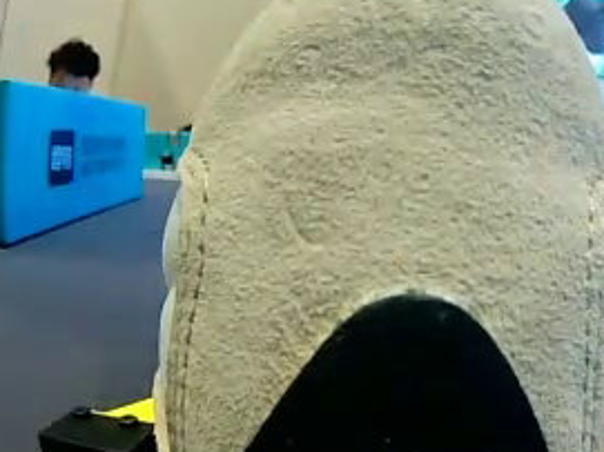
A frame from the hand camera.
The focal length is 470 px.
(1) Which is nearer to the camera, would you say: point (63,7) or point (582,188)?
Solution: point (582,188)
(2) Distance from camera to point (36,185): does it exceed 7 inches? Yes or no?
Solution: yes
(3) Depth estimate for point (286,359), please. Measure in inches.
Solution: 2.6 inches
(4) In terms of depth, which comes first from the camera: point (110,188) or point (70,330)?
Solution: point (70,330)
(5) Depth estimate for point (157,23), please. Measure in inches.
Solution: 100.7 inches
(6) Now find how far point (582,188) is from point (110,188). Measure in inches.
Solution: 23.4 inches
